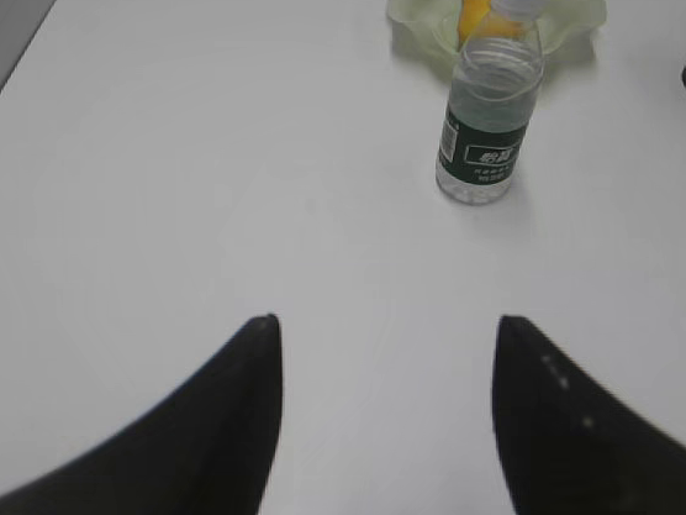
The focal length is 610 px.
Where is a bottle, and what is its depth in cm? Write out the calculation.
Pixel: (497, 75)
Edges: (453, 72), (536, 95)
Size in the image = √((536 − 453)² + (95 − 72)²) = 86 px
Physical size ≈ 5.5 cm
Depth = focal length × physical size ÷ size in the image = 610 × 5.5 ÷ 86 = 39.0 cm
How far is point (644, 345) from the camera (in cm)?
38.2
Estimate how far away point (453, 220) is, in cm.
44.5
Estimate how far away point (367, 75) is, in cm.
55.8
